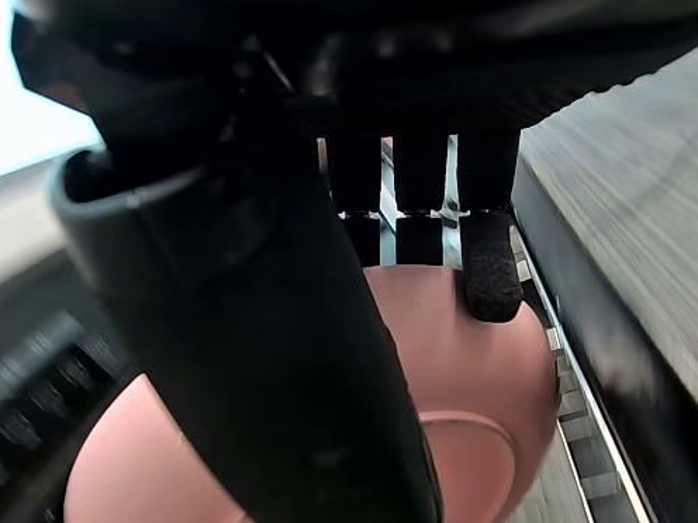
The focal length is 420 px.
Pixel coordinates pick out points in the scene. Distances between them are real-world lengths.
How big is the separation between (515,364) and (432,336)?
0.086 ft

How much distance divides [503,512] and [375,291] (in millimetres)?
81

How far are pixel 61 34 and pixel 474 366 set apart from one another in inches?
4.10

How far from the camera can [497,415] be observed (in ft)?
0.376

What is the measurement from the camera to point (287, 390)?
6.3cm

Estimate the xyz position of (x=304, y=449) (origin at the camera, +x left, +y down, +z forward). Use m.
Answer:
(0.007, 0.028, 0.066)

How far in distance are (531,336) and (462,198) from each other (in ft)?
0.145

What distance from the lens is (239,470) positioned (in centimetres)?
6.8

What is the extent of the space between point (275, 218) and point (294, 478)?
0.040 metres

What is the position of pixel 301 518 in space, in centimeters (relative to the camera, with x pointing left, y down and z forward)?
(0.7, 4.1, 7.1)

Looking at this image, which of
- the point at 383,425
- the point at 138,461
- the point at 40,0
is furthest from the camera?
the point at 138,461

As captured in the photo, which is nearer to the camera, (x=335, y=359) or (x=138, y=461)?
(x=335, y=359)

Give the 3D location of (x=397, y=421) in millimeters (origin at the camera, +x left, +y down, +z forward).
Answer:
(-8, 26, 71)

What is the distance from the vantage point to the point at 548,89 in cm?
6.1

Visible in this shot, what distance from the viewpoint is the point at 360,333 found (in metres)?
0.065

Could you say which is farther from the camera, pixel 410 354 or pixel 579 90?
pixel 410 354

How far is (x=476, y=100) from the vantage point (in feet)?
0.230

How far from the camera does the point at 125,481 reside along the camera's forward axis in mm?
106

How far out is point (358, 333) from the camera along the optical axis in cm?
6.5

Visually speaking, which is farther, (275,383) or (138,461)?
(138,461)

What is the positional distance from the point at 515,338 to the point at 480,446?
31mm

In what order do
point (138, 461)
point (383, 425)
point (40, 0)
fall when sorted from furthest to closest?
point (138, 461)
point (383, 425)
point (40, 0)

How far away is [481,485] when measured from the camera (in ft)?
0.402
